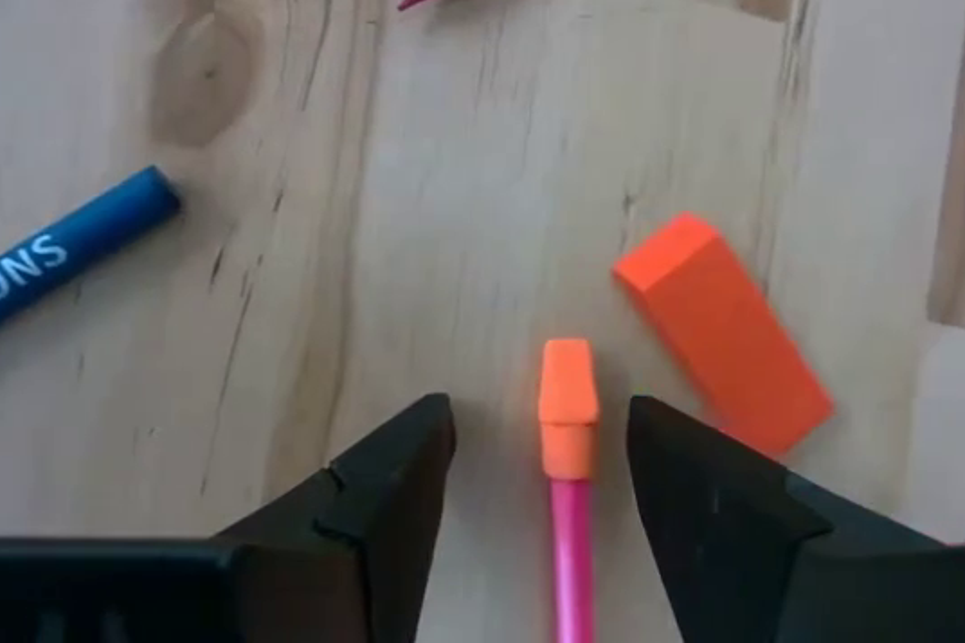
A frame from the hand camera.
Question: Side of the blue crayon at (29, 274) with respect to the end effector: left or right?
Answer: left

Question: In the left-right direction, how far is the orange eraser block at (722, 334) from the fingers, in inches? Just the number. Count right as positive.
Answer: 1.1

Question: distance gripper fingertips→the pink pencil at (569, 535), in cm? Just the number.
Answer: 2.5

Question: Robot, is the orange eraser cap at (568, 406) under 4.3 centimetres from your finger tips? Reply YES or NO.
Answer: YES

